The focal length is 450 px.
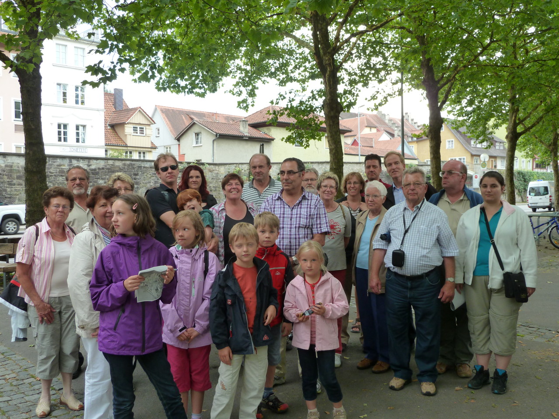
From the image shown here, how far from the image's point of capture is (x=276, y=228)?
3945 mm

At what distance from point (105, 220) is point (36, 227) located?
0.68 m

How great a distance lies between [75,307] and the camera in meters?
3.60

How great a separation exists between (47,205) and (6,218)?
18910mm

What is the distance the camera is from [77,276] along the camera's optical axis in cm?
354

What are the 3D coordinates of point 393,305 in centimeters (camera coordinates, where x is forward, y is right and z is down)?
(450, 113, 95)

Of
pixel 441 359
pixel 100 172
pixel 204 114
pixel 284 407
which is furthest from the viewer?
pixel 204 114

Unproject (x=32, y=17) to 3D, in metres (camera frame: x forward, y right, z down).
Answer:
(8.46, -4.60, -3.59)

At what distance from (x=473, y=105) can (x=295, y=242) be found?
17037mm

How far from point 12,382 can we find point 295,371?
9.75 ft

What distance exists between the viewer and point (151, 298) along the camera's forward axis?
120 inches

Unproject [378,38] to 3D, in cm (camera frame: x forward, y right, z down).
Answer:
(1559, 342, -590)

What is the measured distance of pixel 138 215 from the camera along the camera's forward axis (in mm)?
3227

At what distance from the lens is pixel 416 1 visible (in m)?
11.6

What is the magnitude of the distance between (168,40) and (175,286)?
867cm

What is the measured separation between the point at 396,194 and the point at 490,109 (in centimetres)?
1551

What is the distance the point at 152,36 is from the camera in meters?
10.5

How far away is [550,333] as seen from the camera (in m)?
6.11

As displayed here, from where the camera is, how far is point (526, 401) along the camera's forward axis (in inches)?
162

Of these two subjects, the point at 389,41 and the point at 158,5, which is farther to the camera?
the point at 389,41

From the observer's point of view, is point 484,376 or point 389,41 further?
point 389,41

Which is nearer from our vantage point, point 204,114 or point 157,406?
point 157,406

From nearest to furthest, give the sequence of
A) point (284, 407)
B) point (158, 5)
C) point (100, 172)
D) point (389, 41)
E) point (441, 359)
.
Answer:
point (284, 407), point (441, 359), point (158, 5), point (389, 41), point (100, 172)
